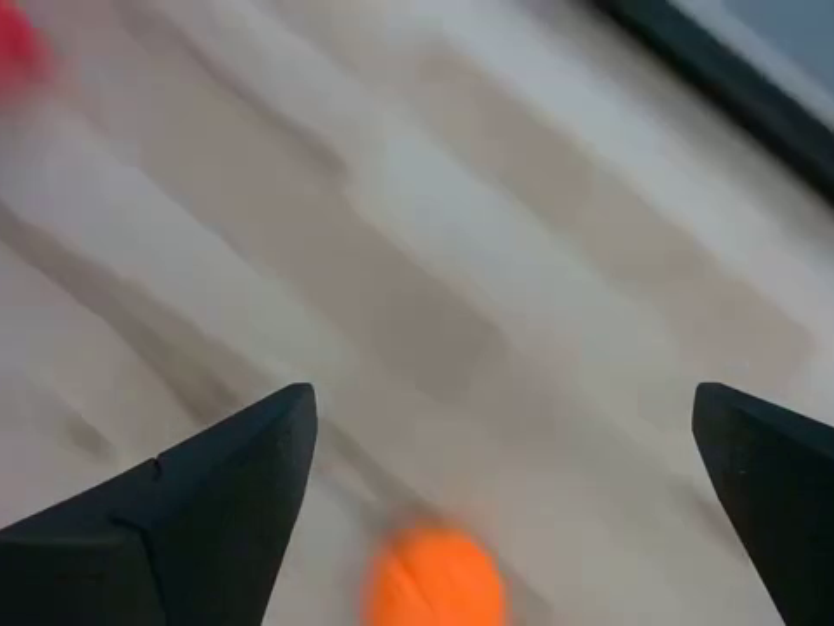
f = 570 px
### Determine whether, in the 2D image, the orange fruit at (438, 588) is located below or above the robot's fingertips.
below

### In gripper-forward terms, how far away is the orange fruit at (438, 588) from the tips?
5.3 centimeters

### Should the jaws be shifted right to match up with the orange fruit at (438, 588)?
no

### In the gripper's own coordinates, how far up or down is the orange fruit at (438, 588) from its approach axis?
down 10.3 centimeters

